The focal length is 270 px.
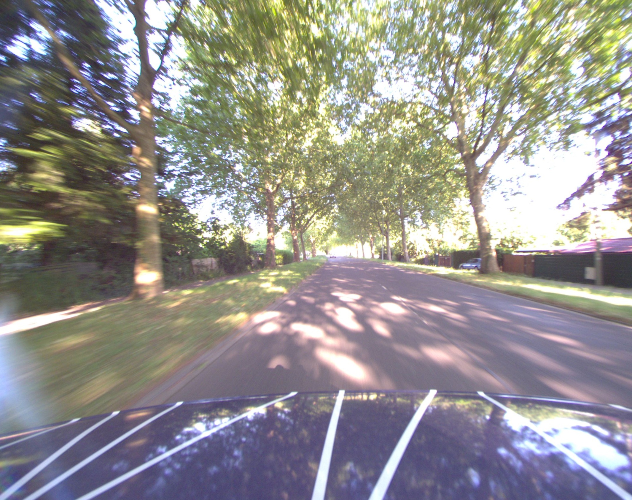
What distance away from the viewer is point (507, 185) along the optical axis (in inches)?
703

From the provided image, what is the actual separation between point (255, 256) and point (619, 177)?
1235 inches

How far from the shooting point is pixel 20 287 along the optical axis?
11.0 meters

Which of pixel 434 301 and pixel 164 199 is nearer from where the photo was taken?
pixel 434 301

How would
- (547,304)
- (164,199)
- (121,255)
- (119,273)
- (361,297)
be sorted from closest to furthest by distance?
1. (547,304)
2. (361,297)
3. (164,199)
4. (119,273)
5. (121,255)

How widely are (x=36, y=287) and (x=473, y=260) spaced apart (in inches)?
1150

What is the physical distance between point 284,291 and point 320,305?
2715 mm

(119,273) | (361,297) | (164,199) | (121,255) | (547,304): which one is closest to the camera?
(547,304)

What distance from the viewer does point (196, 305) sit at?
7.89 m

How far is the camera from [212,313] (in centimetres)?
681

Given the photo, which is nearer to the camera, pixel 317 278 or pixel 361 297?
pixel 361 297

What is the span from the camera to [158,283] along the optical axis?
848cm

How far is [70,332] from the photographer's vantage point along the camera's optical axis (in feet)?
18.7

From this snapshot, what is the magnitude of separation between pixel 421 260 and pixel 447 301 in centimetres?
3782

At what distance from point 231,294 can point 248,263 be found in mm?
24260

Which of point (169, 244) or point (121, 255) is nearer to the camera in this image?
point (169, 244)

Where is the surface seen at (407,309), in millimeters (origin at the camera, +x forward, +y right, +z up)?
(7373, 2632, -1683)

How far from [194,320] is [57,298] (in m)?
8.78

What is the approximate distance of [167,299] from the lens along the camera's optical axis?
8.66 metres

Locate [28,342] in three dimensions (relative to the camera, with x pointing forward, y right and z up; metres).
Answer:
(5.28, -5.02, -1.64)

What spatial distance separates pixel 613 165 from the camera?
1254 centimetres

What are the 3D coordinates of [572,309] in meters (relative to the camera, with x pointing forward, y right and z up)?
(6.15, 6.47, -1.49)

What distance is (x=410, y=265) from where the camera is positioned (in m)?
25.6
